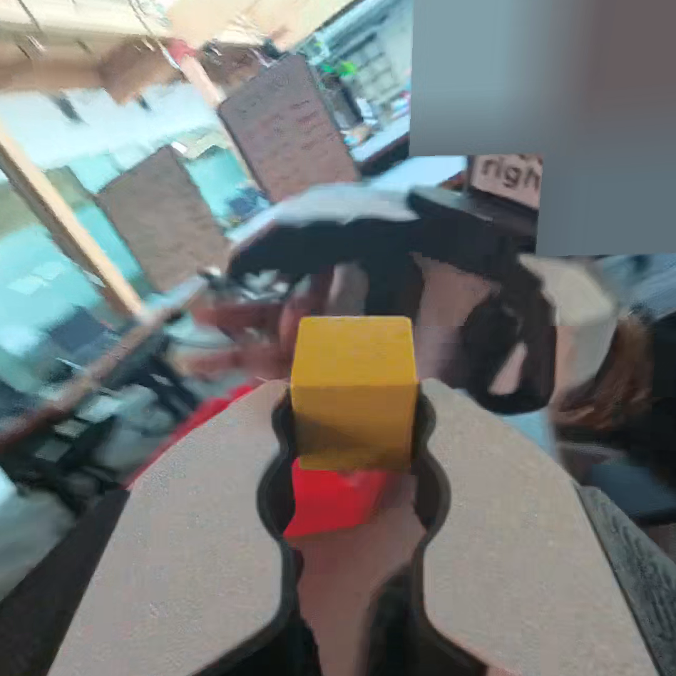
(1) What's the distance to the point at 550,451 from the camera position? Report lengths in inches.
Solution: 18.5 in
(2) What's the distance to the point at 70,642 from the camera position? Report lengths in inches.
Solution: 2.6 in
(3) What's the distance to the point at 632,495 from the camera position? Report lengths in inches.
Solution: 17.8 in
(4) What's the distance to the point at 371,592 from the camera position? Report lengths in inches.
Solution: 16.6 in
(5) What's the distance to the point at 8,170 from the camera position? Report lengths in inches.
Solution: 183.8 in
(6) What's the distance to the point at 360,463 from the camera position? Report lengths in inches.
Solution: 4.9 in
